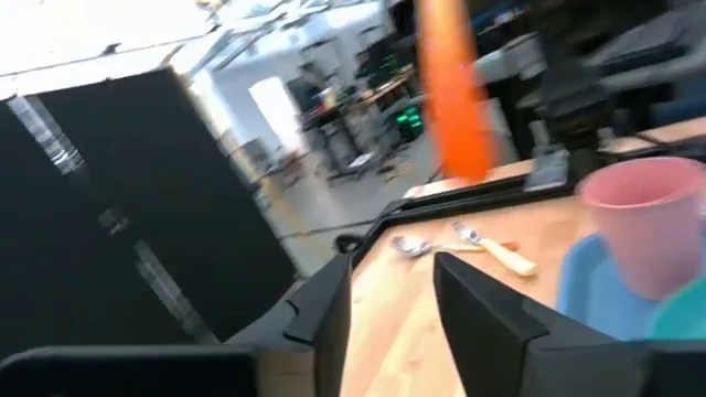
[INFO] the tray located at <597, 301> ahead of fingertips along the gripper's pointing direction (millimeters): 187
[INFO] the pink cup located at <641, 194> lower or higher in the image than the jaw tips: higher
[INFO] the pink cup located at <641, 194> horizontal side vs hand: right
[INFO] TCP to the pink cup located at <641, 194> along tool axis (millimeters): 203
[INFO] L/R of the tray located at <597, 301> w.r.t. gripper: right
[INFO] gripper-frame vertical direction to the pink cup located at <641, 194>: down
